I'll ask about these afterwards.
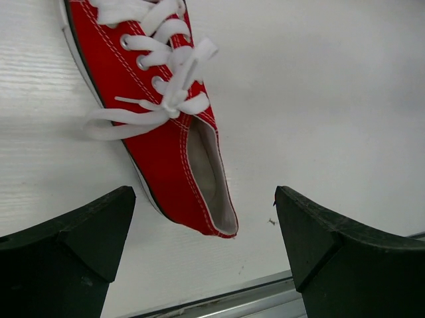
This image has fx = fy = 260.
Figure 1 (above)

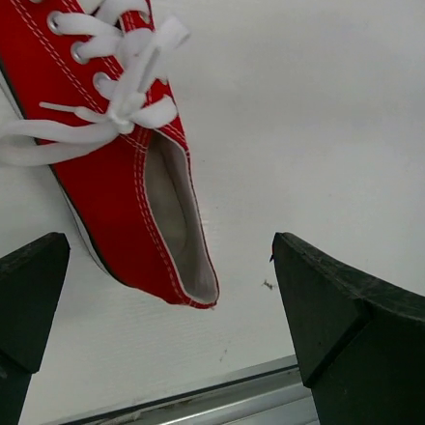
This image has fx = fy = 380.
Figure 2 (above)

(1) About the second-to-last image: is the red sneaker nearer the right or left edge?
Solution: Left.
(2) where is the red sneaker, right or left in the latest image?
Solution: Left.
